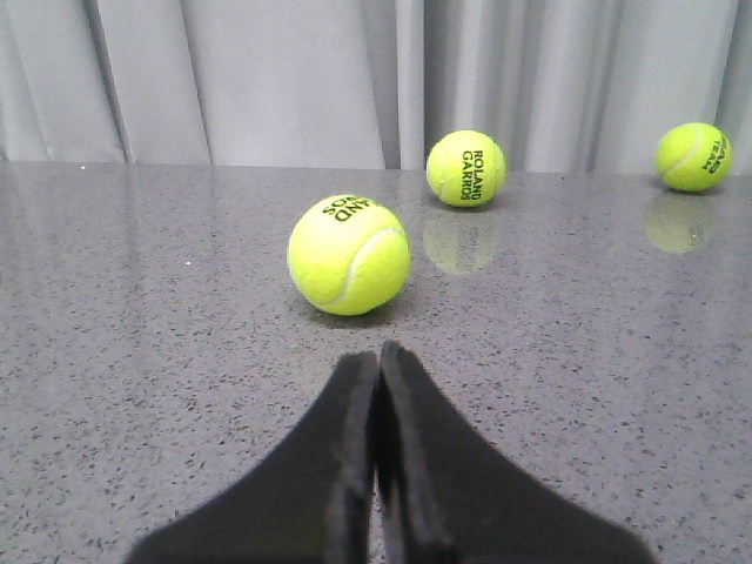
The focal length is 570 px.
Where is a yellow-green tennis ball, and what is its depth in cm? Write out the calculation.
Pixel: (693, 155)
Endpoints: (693, 122), (693, 190)
Size in the image = 190 - 122 = 68 px
True size ≈ 6.4 cm
Depth = focal length × true size / size in the image = 570 × 6.4 / 68 = 53.6 cm
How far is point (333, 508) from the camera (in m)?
0.065
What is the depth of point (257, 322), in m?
0.328
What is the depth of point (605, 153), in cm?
65.8
